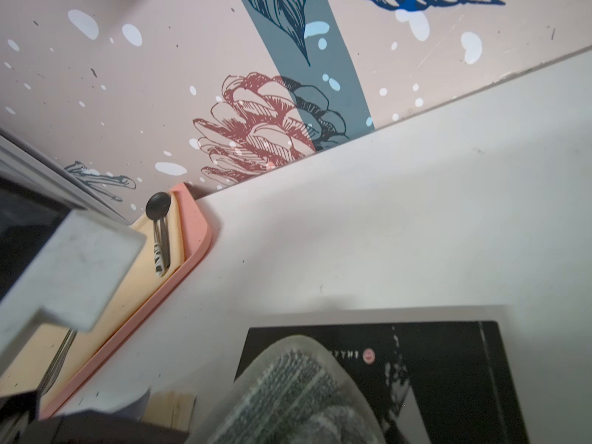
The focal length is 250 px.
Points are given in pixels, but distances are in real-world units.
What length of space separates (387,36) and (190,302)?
32.2 cm

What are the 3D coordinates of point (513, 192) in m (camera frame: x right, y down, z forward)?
(0.143, -0.018, 0.153)

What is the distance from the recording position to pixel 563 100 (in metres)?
0.18

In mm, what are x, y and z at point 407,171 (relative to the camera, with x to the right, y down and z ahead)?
(104, -44, 224)

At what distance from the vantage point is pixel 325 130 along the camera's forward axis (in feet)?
1.07

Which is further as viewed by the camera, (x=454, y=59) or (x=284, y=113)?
(x=284, y=113)

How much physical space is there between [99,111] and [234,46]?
0.830ft

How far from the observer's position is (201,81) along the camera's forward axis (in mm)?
324

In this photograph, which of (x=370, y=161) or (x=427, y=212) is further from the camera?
(x=370, y=161)

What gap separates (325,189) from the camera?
27.3cm

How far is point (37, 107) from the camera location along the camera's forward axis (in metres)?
0.42

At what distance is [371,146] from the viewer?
0.28 meters

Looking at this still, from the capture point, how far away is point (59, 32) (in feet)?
1.08

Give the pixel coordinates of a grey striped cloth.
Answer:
(293, 393)

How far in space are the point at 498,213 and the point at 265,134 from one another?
286 mm

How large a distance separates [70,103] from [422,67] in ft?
1.61

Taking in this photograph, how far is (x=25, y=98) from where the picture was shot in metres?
0.41

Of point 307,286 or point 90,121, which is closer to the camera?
point 307,286
